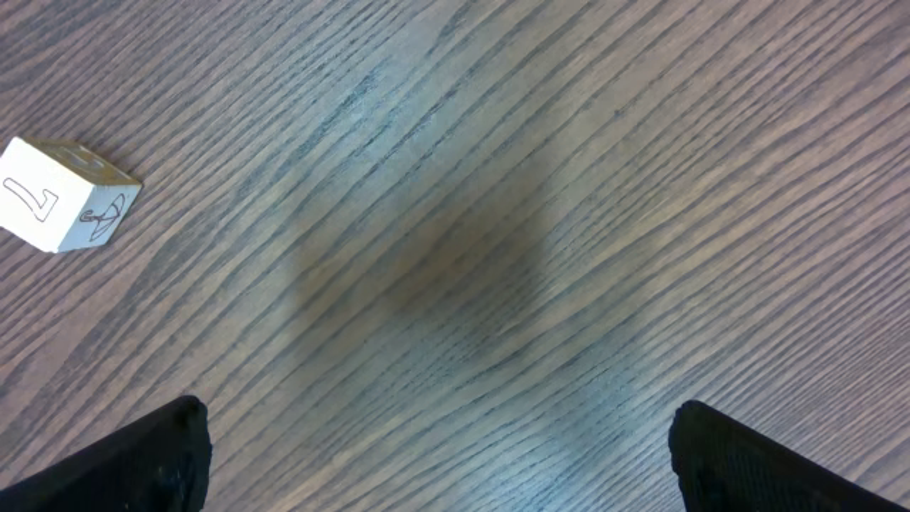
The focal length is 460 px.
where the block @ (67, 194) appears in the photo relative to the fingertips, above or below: Above.
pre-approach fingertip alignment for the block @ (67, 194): Left 13.4 centimeters / up 2.4 centimeters.
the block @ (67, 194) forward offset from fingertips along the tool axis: 8.1 centimeters.
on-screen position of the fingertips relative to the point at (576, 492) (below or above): Above.
